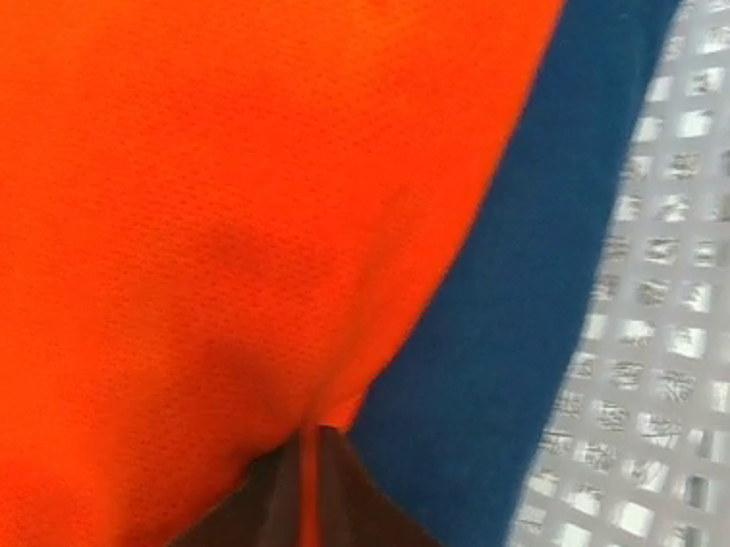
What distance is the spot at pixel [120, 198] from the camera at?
The camera is 4.6 inches from the spot at pixel [120, 198].

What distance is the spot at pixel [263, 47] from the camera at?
The camera is 4.5 inches from the spot at pixel [263, 47].

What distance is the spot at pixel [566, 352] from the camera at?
The camera is 7.5 inches from the spot at pixel [566, 352].

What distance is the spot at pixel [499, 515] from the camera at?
The camera is 7.2 inches from the spot at pixel [499, 515].

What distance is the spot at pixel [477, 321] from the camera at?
The camera is 7.0 inches from the spot at pixel [477, 321].

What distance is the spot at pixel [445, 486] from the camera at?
The camera is 7.0 inches from the spot at pixel [445, 486].

